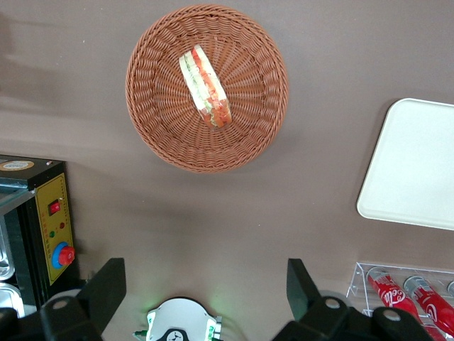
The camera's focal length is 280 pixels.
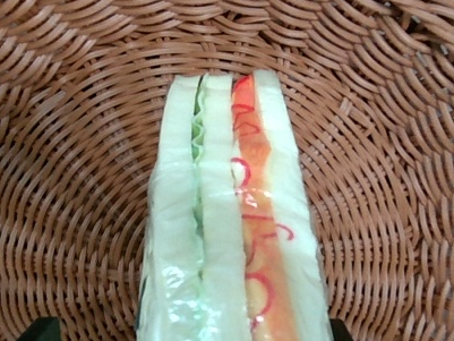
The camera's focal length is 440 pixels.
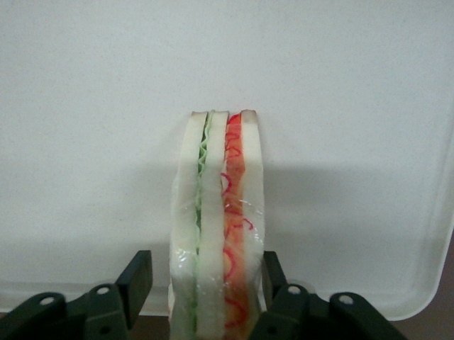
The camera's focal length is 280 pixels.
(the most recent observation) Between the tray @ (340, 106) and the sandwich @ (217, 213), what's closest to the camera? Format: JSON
{"result": "sandwich"}

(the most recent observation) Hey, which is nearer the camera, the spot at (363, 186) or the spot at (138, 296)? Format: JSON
{"result": "spot at (138, 296)"}

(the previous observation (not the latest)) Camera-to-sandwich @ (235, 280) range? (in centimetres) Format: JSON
{"result_cm": 12.7}

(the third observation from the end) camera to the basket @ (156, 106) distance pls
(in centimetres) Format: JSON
{"result_cm": 54.9}

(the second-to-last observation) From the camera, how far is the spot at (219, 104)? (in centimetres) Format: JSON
{"result_cm": 18.0}

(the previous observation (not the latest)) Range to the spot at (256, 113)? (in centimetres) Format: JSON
{"result_cm": 17.5}

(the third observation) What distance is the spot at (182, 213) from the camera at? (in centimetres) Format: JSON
{"result_cm": 14.9}

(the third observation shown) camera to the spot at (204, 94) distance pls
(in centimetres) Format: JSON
{"result_cm": 19.2}

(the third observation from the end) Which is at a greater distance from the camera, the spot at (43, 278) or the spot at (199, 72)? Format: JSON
{"result": "spot at (43, 278)"}

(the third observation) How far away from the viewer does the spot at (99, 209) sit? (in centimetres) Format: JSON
{"result_cm": 20.4}

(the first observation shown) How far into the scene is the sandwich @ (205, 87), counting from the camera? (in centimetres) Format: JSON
{"result_cm": 44.3}

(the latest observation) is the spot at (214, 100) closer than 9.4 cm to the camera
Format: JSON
{"result": false}

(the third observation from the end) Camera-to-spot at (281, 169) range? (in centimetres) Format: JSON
{"result_cm": 59.6}

